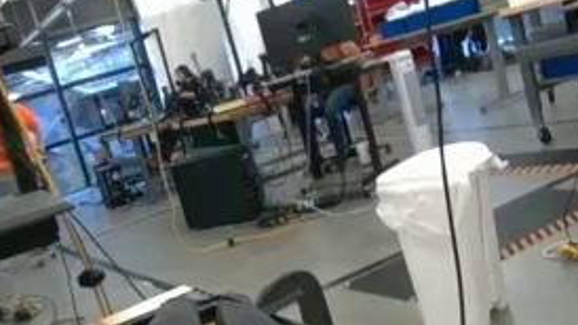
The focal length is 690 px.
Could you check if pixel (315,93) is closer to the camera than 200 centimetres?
no

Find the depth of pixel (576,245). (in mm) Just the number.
3086

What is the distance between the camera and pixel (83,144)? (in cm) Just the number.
553.8

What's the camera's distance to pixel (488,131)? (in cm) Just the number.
544.1

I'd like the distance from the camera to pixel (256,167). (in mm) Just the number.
4899

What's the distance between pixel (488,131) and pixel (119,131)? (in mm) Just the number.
2825

